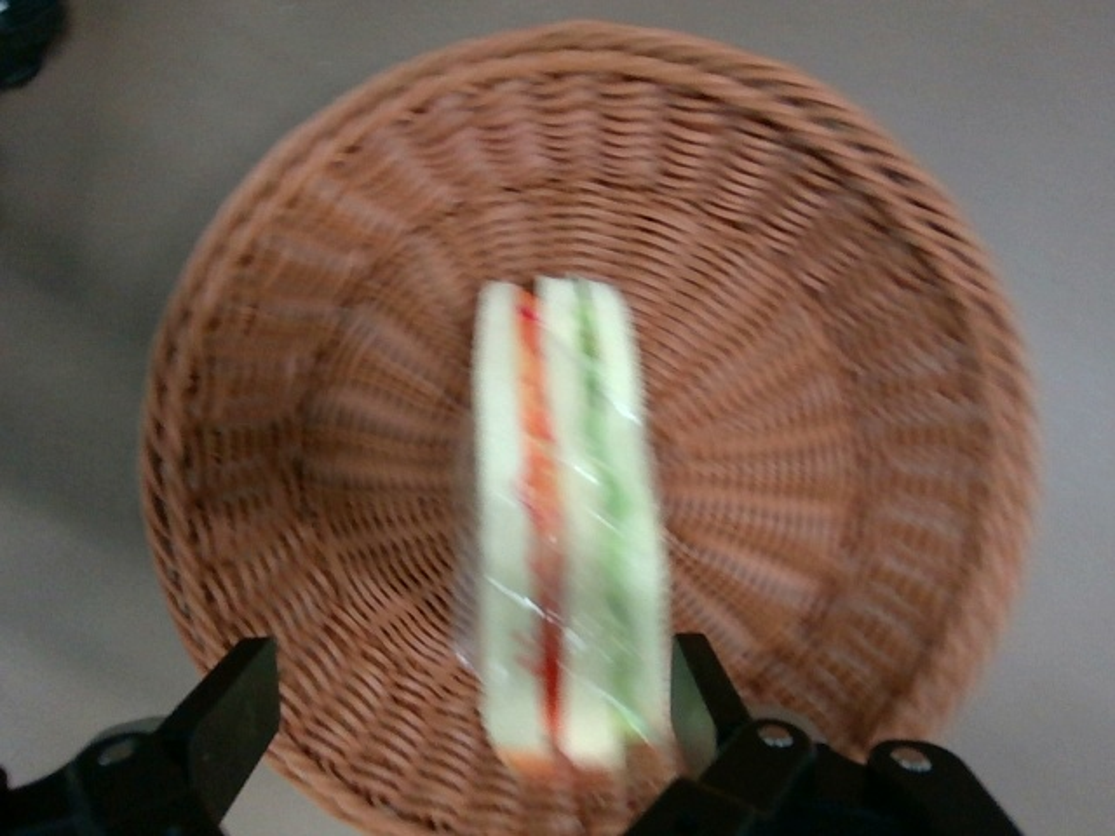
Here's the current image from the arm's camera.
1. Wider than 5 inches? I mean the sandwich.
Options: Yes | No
No
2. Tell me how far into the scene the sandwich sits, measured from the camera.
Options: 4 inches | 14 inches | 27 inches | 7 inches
7 inches
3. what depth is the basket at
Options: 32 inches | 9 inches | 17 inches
9 inches
